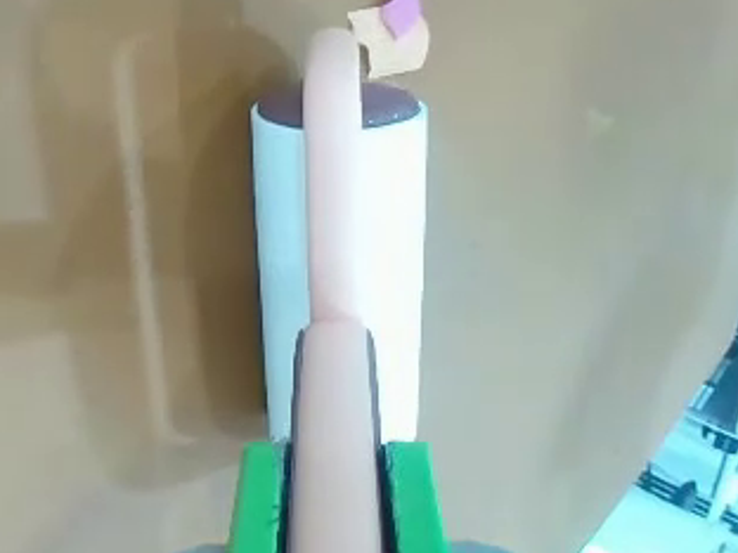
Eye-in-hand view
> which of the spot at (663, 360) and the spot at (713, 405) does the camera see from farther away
spot at (713, 405)
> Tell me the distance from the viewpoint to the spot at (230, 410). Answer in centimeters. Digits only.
24.0
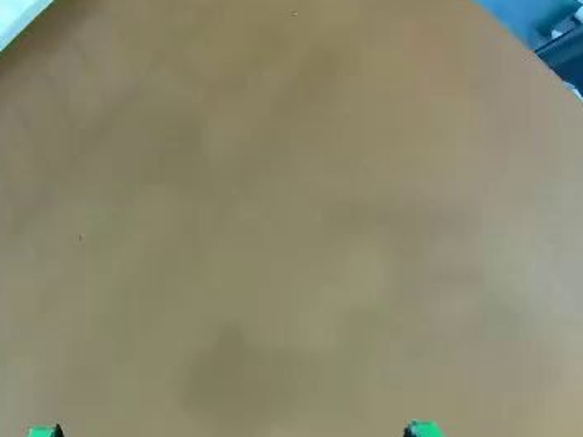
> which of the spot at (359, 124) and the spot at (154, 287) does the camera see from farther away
spot at (359, 124)
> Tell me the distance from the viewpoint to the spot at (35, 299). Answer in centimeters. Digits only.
27.6
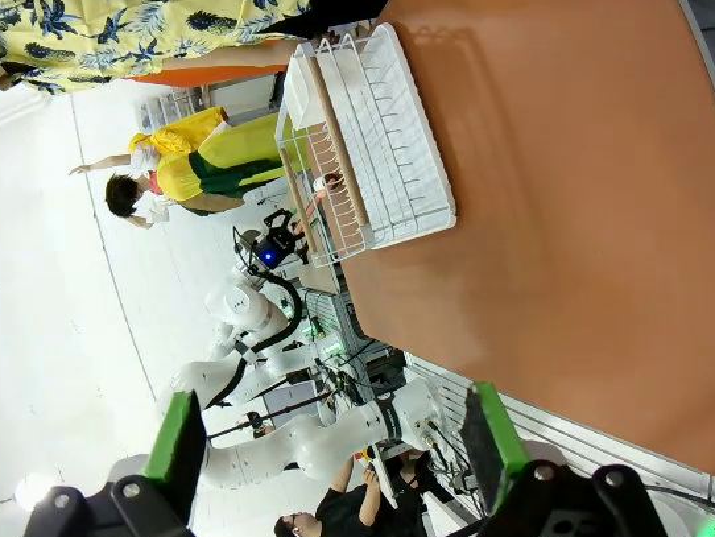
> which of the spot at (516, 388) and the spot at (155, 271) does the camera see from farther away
spot at (155, 271)
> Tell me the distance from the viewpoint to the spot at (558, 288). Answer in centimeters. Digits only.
49.4
